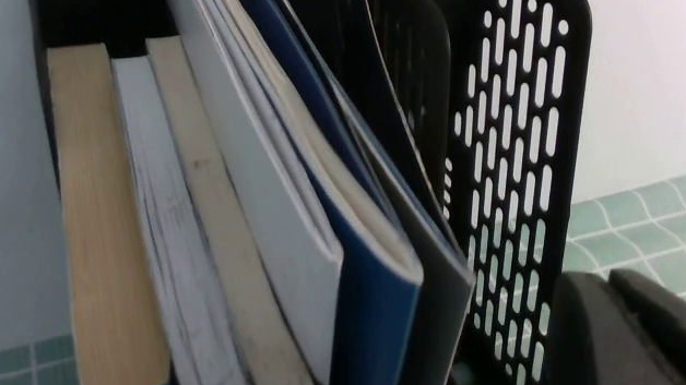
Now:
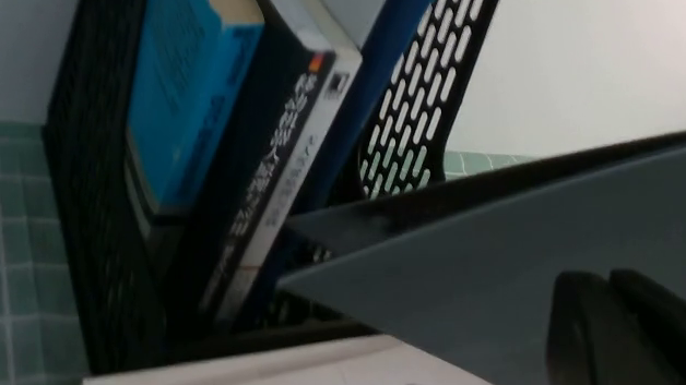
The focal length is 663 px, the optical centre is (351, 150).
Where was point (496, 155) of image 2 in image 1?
[647, 187]
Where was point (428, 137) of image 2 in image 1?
[538, 257]
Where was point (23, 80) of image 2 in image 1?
[67, 295]
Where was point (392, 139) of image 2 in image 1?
[496, 254]
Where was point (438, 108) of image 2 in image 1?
[542, 220]
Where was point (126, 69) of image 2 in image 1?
hidden
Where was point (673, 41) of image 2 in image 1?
out of view
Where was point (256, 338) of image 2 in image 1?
out of view
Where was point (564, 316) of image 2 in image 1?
on the gripper
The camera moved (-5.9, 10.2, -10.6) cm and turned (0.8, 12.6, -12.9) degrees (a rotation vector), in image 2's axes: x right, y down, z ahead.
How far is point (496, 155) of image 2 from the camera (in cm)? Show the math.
Match in image 1: (647, 187)
Lens distortion: small
With the camera's turn undone = (647, 187) rotated by (-0.8, -12.6, 12.9) degrees = (471, 239)
Shift in y = 239 - 155 = 84 px
Pixels from centre = 239 - 150 = 89 px
Depth = (focal length * move down - pixels from centre * move ahead) / shift = (663 * 10.2 - 89 * (-10.6)) / 84 = (6762.6 - (-943.4)) / 84 = 7706 / 84 = 91.7 cm
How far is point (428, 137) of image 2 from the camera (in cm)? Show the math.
Match in image 1: (538, 257)
Lens distortion: small
With the camera's turn undone = (538, 257) rotated by (-0.8, -12.6, 12.9) degrees = (361, 285)
Shift in y = 285 - 137 = 148 px
Pixels from centre = 285 - 150 = 135 px
Depth = (focal length * move down - pixels from centre * move ahead) / shift = (663 * 10.2 - 135 * (-10.6)) / 148 = (6762.6 - (-1431)) / 148 = 8193.6 / 148 = 55.4 cm
